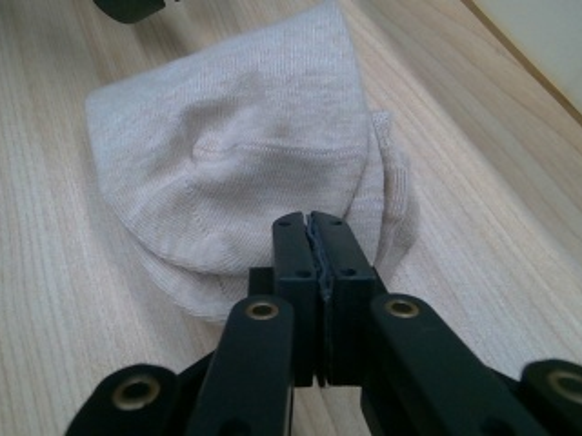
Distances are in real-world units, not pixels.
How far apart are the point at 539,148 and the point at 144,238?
0.136 m

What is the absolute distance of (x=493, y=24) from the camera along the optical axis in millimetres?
165

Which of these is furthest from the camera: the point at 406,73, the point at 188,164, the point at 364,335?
the point at 406,73

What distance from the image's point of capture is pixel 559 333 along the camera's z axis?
0.115 metres

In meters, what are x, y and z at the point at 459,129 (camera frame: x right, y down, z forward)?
(0.060, -0.032, 0.145)

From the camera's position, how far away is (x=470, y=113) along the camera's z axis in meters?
0.149

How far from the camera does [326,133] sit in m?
0.094

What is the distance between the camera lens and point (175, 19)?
0.166 metres

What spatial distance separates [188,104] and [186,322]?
0.058 metres

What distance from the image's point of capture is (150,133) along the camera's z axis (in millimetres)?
96

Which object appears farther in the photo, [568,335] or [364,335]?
[568,335]

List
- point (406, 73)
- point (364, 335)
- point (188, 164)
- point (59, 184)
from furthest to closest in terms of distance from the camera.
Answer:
point (406, 73), point (59, 184), point (188, 164), point (364, 335)

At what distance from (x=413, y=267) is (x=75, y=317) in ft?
0.331

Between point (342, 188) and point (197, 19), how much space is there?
0.118m

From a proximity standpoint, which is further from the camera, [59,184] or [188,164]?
[59,184]

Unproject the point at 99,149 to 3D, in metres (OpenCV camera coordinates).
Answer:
(-0.049, -0.017, 0.098)

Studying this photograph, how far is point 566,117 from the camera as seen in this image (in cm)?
15.0

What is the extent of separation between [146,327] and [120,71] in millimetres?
102

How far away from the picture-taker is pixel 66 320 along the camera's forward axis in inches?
4.36

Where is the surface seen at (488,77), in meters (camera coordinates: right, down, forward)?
(0.077, -0.055, 0.157)

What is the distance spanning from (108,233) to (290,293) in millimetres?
79

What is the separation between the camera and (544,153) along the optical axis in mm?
142
